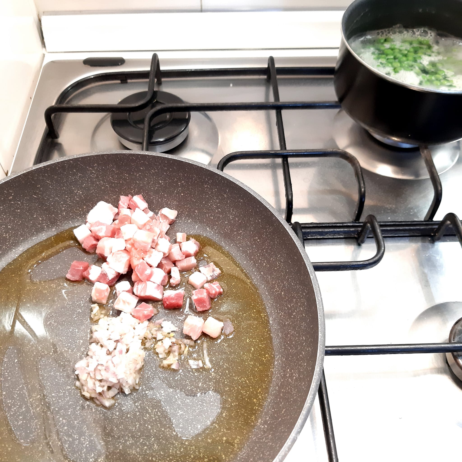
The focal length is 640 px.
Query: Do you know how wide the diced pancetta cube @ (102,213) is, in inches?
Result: 0.6 inches
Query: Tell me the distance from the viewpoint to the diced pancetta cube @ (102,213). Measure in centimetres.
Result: 41.2 centimetres
